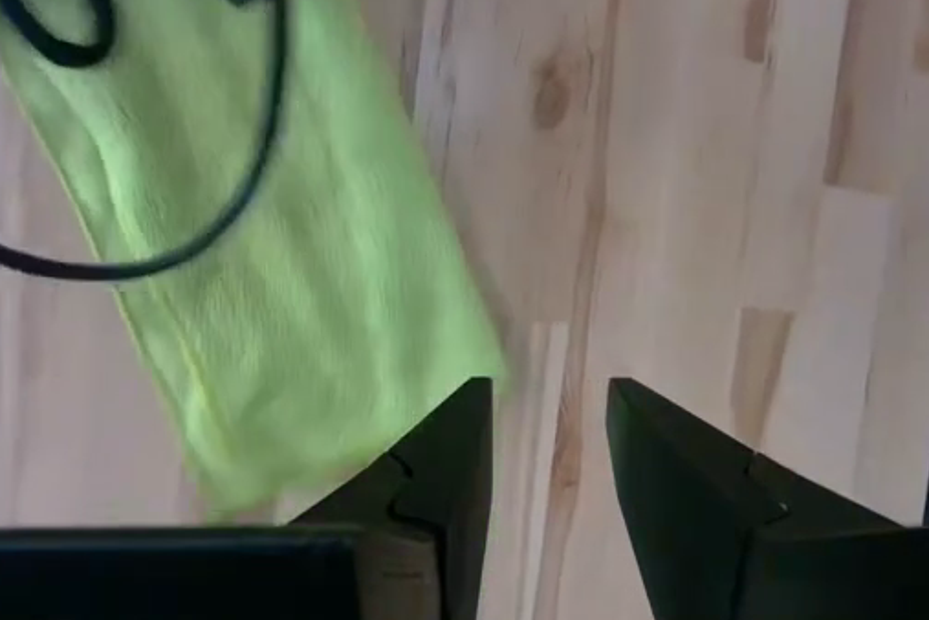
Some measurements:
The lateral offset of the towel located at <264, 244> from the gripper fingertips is 0.121 m to the left.
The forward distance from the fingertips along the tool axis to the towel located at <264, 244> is 0.169 m.
